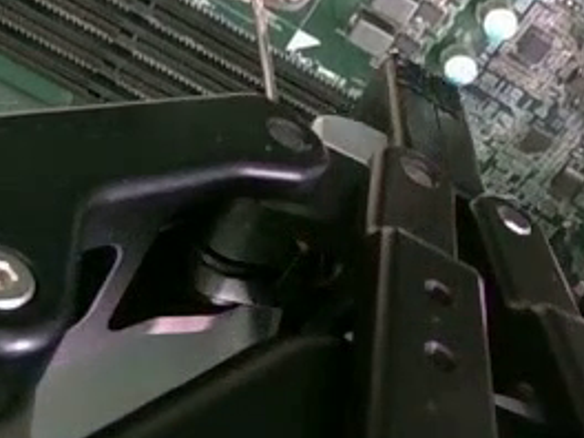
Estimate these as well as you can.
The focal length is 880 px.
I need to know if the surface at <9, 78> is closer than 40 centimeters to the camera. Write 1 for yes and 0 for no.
1

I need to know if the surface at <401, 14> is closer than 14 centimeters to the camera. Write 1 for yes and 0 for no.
0

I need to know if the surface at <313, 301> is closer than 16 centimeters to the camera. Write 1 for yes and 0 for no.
1

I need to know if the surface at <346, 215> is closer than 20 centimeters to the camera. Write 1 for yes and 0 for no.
1

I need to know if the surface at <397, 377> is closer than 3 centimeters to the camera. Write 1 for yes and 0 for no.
0

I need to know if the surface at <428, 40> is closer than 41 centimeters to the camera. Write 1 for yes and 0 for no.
1

